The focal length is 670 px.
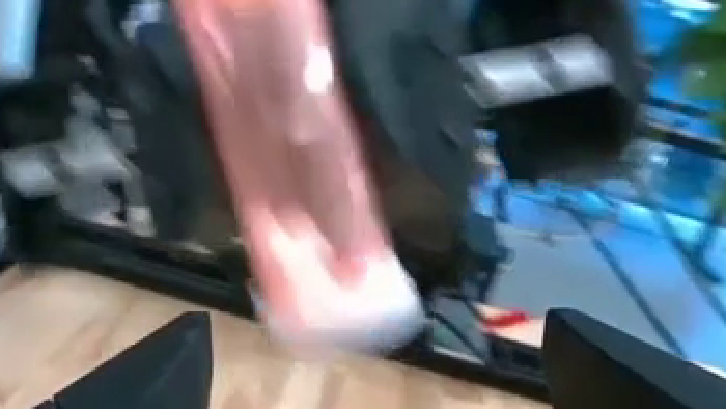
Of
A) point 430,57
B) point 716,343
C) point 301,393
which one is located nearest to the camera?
point 430,57

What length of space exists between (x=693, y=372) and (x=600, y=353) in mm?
12

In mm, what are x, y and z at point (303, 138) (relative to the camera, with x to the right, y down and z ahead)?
(-10, -11, 108)

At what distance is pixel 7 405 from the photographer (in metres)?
0.434

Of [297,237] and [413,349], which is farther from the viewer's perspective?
[413,349]

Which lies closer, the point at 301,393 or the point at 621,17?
the point at 621,17

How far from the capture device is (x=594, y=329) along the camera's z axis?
9.8 centimetres

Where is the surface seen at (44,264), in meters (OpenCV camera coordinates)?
(-0.305, 0.057, 0.626)

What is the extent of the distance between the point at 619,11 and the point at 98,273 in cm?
56.4

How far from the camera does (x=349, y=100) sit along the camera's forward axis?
4.51 inches

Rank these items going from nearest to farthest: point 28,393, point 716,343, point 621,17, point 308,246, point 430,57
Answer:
point 308,246, point 430,57, point 621,17, point 28,393, point 716,343

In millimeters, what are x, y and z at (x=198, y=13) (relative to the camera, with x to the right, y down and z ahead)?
(-26, -30, 106)

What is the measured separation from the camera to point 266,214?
0.108 metres

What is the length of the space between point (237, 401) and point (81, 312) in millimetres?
168

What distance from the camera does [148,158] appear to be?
171mm

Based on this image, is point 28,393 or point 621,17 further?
point 28,393

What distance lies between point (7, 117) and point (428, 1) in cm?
13.0

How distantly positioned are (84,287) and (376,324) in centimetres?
56.9

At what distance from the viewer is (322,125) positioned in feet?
0.356

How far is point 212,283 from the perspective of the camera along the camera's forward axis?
0.639m

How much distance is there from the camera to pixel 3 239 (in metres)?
0.597

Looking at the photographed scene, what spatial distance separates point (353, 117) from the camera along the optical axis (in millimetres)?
116

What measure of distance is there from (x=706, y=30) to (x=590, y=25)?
0.788 ft
